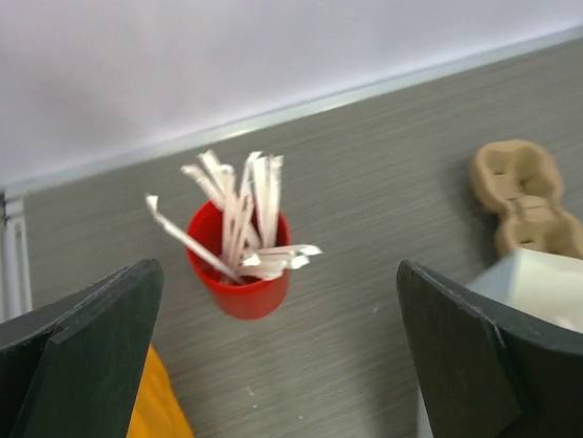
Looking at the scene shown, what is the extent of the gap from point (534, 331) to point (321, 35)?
58.3 cm

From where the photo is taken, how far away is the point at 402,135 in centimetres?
65.9

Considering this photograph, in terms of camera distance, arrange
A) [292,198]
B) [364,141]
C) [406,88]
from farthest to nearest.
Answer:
[406,88] > [364,141] > [292,198]

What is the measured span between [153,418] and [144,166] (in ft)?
1.224

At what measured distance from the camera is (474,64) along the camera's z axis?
72.7 cm

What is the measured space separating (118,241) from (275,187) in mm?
294

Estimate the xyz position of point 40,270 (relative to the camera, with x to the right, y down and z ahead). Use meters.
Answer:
(-0.347, 0.071, 0.559)

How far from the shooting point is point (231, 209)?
434 mm

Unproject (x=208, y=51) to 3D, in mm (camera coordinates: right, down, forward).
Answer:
(-111, -224, 549)

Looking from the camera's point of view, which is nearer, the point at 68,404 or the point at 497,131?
the point at 68,404

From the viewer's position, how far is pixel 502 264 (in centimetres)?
30.7

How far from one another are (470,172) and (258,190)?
334 millimetres

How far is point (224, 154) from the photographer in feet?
2.109

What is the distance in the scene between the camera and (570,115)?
2.230ft

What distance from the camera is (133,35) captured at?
491mm

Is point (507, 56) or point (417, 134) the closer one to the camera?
point (417, 134)

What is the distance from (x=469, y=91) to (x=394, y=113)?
0.143m

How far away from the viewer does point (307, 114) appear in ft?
2.225

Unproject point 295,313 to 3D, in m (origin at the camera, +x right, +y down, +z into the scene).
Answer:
(0.005, 0.124, 0.538)

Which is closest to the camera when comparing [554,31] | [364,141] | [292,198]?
[292,198]

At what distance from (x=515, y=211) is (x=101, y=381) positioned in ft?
1.820

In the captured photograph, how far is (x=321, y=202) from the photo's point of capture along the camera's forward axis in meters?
0.607

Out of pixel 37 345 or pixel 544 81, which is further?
pixel 544 81
